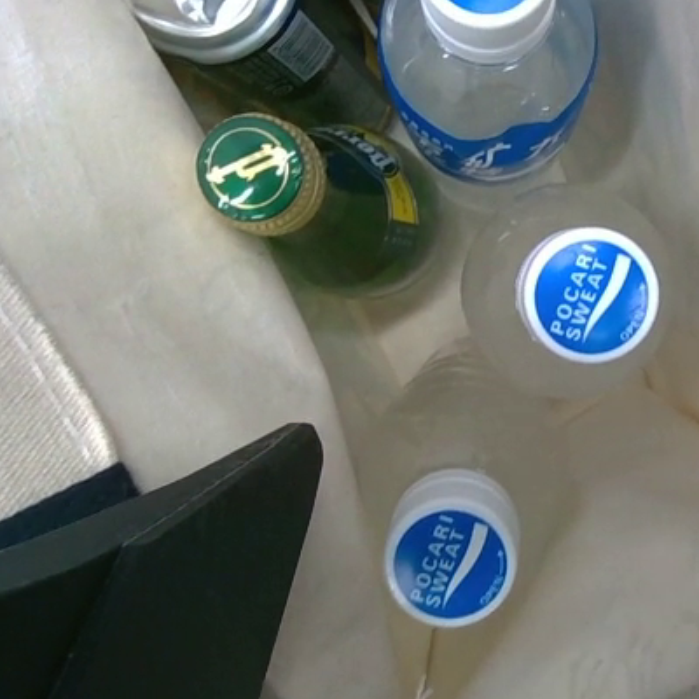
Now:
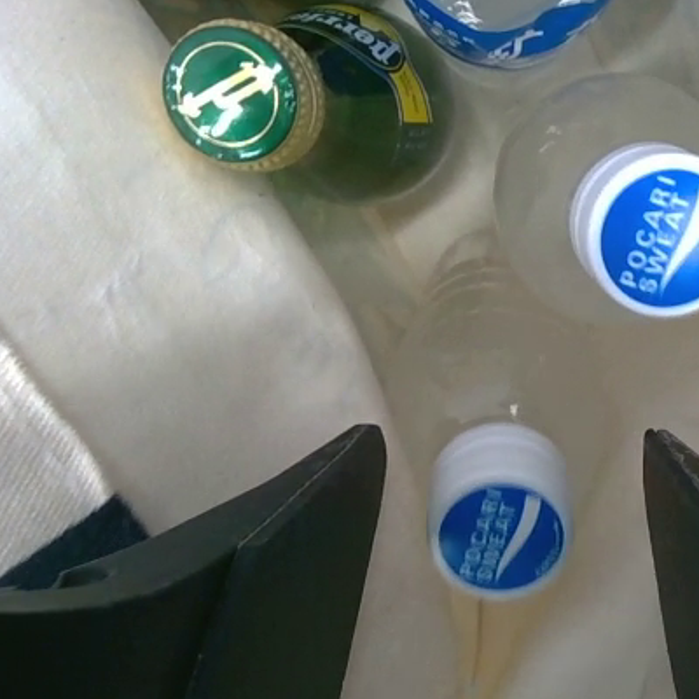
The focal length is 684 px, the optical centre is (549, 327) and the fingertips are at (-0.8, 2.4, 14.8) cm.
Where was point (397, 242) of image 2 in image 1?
[382, 343]
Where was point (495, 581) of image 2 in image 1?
[442, 606]
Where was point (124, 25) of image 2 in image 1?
[169, 112]
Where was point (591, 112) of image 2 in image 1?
[545, 209]
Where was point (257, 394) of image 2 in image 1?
[249, 406]
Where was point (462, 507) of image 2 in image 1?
[415, 532]
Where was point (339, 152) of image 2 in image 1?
[333, 234]
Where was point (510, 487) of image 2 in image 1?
[460, 514]
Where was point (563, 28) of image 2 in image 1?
[528, 143]
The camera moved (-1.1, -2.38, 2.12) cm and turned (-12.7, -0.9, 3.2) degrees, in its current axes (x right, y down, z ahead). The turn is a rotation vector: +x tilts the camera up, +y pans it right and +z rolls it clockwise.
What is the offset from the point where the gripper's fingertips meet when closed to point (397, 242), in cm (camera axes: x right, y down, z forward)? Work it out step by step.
In image 1: (382, 343)
Lens distortion: small
Without the rotation = (382, 343) rotated by (12.7, 0.9, -3.2) degrees = (387, 199)
Disparity in y = 199 - 242 = -43 px
Pixels from centre = 199 - 327 = -128 px
Depth = (focal length * move down - pixels from centre * move ahead) / disparity = (684 * (-2.38) - (-128) * 2.12) / (-43) = (-1627.92 - (-271.36)) / (-43) = -1356.56 / (-43) = 31.5 cm
Right of the camera = (x - centre x) * depth / focal length = (397 - 549) * 31.5 / 684 = -7.0 cm
Down from the camera = (y - centre y) * depth / focal length = (242 - 327) * 31.5 / 684 = -3.9 cm
From the fingertips = (right, down, depth) - fingertips = (-7.0, -3.9, 31.5) - (-0.8, 2.4, 14.8) = (-6.2, -6.3, 16.7) cm
Between the fingers? no
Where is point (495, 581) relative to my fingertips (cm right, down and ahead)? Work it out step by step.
In image 1: (442, 606)
Lens distortion: small
Without the rotation = (442, 606) rotated by (12.7, 0.9, -3.2) degrees = (470, 446)
Disparity in y = 446 - 581 = -135 px
Pixels from centre = 446 - 327 = 119 px
Depth = (focal length * move down - pixels from centre * move ahead) / disparity = (684 * (-2.38) - 119 * 2.12) / (-135) = (-1627.92 - 252.28) / (-135) = -1880.2 / (-135) = 13.9 cm
Right of the camera = (x - centre x) * depth / focal length = (495 - 549) * 13.9 / 684 = -1.1 cm
Down from the camera = (y - centre y) * depth / focal length = (581 - 327) * 13.9 / 684 = 5.2 cm
From the fingertips = (right, down, depth) - fingertips = (-1.1, 5.2, 13.9) - (-0.8, 2.4, 14.8) = (-0.3, 2.8, -0.9) cm
Between the fingers? maybe
